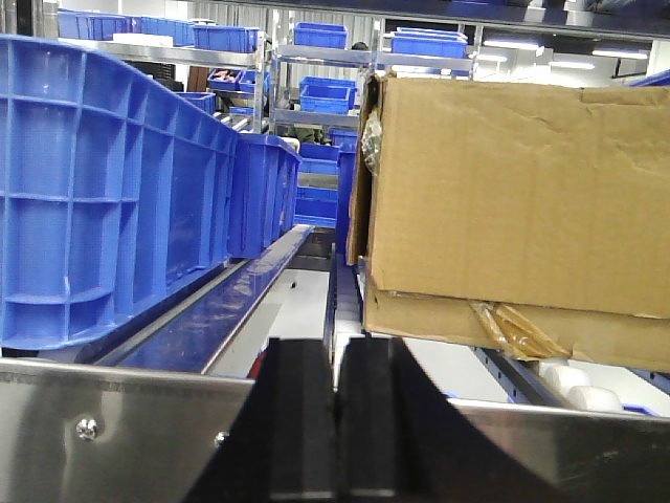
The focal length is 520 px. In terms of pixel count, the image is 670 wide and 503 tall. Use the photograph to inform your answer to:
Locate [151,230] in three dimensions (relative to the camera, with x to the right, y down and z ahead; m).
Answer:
(-0.134, -0.004, 0.370)

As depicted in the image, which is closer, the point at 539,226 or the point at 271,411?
the point at 271,411

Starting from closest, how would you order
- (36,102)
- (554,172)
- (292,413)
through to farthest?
(292,413) → (36,102) → (554,172)

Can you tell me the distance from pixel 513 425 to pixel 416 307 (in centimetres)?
15.4

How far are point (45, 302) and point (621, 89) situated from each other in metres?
0.39

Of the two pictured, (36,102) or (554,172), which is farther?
(554,172)

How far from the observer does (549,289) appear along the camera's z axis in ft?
1.20

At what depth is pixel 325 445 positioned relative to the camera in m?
0.08

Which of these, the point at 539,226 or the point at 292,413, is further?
the point at 539,226

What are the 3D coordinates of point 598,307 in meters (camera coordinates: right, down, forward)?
(0.183, 0.051, 0.364)

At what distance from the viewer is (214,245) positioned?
576 mm

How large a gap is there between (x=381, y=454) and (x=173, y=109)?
1.160ft

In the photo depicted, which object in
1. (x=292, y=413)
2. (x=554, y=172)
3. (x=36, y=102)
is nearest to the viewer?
(x=292, y=413)

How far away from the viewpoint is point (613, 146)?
358 mm

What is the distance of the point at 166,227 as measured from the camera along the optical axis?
0.40 meters

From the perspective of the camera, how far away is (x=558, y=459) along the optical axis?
9.34 inches

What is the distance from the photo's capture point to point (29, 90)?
0.855 ft

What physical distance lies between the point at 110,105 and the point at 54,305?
0.12 m

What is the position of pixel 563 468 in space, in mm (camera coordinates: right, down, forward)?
(104, 107, 237)

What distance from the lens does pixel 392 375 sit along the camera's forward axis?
9.7 cm

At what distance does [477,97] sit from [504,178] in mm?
59

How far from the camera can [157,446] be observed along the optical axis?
0.22m

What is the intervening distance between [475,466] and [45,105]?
27.5 cm
